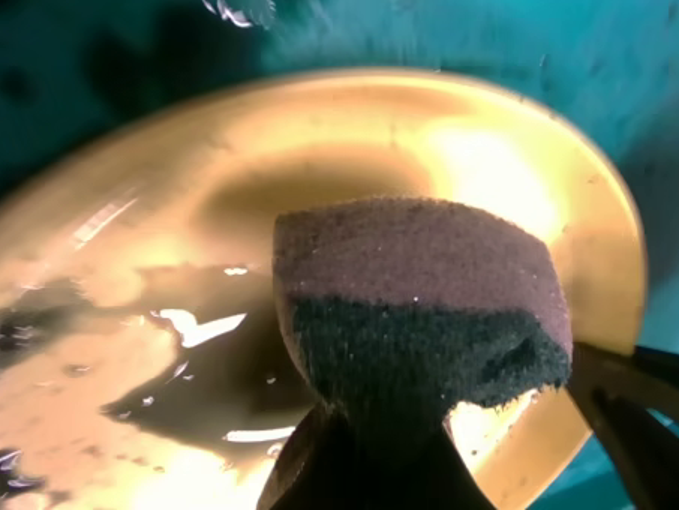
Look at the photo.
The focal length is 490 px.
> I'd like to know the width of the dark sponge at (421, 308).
Probably around 49 mm.
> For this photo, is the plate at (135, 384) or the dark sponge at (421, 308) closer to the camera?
The dark sponge is nearer the lens.
